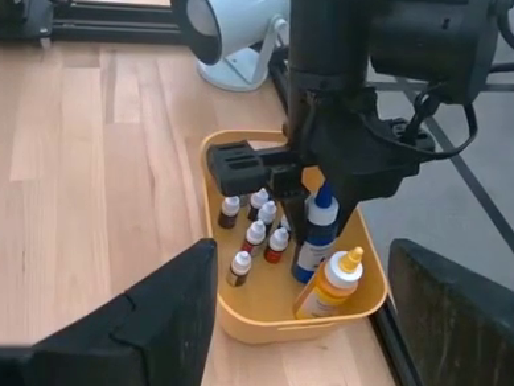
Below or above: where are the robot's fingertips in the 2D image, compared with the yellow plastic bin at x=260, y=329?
above
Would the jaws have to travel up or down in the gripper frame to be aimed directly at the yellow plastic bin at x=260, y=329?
down
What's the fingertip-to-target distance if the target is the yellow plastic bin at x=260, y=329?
~238 mm
